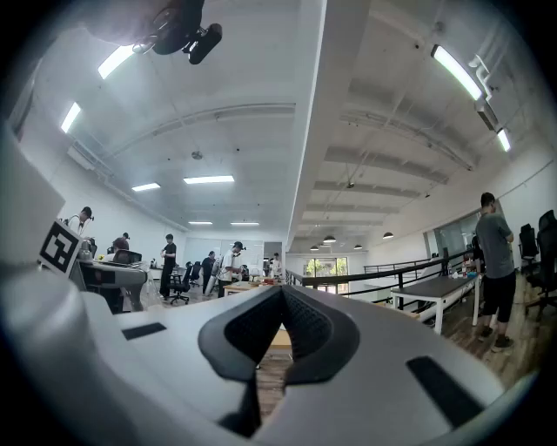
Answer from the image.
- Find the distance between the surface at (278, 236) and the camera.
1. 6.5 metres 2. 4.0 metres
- 1. 6.5 metres
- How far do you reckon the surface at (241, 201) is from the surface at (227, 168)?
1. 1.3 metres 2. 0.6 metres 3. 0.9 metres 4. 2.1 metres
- 4. 2.1 metres
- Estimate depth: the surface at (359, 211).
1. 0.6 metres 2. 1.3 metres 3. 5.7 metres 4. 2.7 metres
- 3. 5.7 metres
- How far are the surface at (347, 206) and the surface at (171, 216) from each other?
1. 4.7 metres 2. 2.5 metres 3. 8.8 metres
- 3. 8.8 metres
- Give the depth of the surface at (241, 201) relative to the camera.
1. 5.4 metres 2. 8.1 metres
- 1. 5.4 metres
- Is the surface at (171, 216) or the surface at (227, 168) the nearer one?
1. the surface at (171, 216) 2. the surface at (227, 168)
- 2. the surface at (227, 168)
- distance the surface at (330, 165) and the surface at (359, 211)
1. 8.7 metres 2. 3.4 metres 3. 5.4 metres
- 2. 3.4 metres
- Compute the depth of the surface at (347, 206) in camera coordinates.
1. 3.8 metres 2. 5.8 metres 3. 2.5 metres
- 2. 5.8 metres
